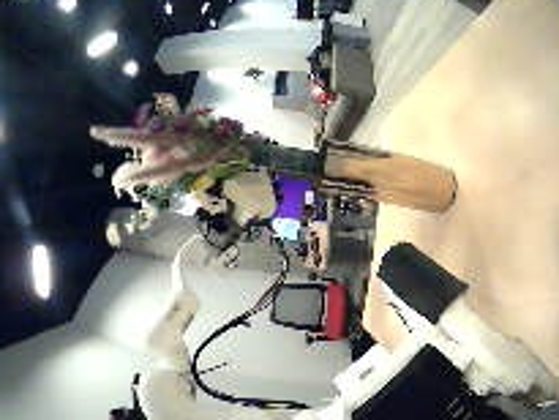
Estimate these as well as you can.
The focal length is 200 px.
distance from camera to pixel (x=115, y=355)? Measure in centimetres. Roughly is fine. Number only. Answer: 146
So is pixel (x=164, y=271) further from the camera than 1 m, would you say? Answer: yes
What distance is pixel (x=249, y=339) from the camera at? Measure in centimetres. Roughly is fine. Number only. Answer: 198
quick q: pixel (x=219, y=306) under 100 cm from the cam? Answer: no
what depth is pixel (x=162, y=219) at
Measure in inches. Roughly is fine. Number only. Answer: 103
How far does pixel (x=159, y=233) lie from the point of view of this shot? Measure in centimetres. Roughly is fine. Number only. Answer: 259
